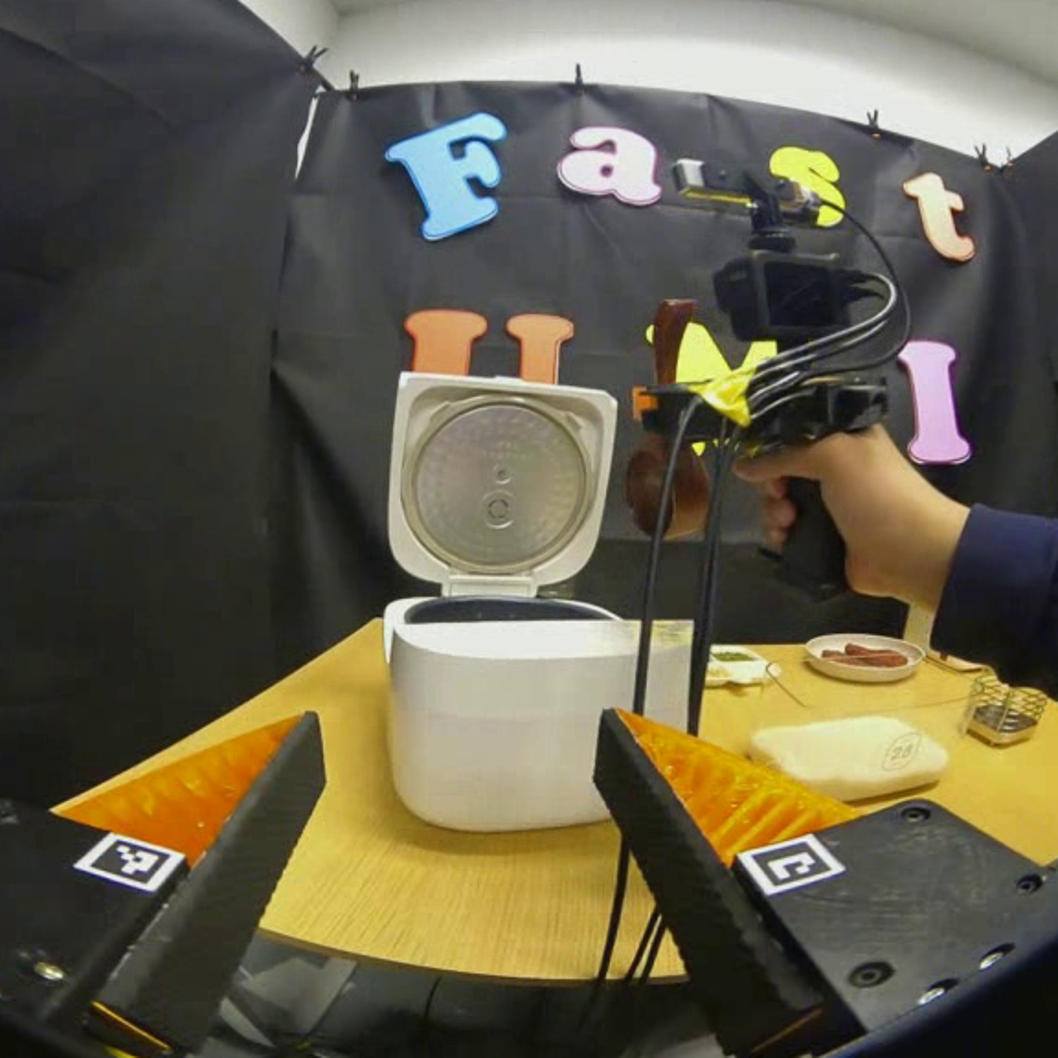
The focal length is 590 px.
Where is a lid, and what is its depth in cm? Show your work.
Pixel: (498, 441)
Endpoints: (390, 480), (603, 494)
Apparent size = √((603 - 390)² + (494 - 480)²) = 213 px
Physical size ≈ 21.9 cm
Depth = focal length · physical size / apparent size = 590 · 21.9 / 213 = 60.7 cm
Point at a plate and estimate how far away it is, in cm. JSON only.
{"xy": [842, 638], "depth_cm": 78.5}
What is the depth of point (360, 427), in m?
1.030
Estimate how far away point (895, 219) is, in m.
0.923
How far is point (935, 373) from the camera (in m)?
0.895
